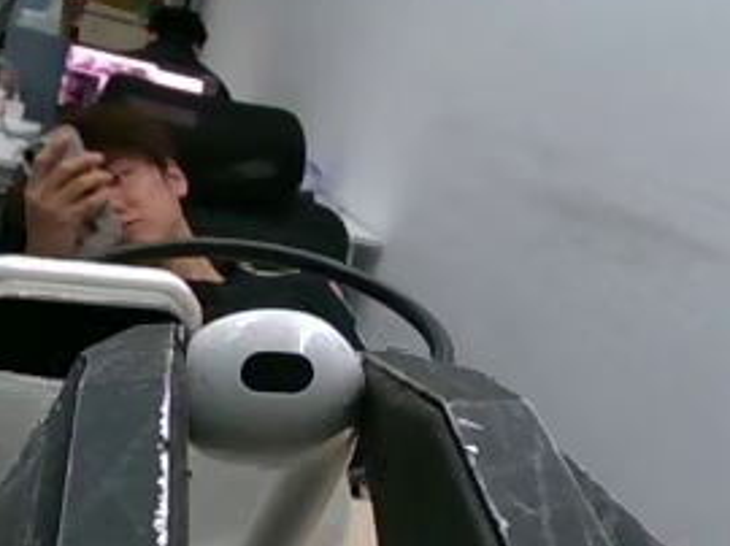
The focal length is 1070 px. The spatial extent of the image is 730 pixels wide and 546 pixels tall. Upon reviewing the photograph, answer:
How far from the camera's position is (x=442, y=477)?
0.078m

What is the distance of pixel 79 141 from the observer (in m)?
1.102

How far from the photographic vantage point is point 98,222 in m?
1.061

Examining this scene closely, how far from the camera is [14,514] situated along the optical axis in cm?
6.5

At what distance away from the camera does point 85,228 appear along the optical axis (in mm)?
1059

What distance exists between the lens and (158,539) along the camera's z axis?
0.208ft

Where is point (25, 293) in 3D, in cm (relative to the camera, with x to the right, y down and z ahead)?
(-5.7, 0.3, 17.5)

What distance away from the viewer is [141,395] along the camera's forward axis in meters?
0.079

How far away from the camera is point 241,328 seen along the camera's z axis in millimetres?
105

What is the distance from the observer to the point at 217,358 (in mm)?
102
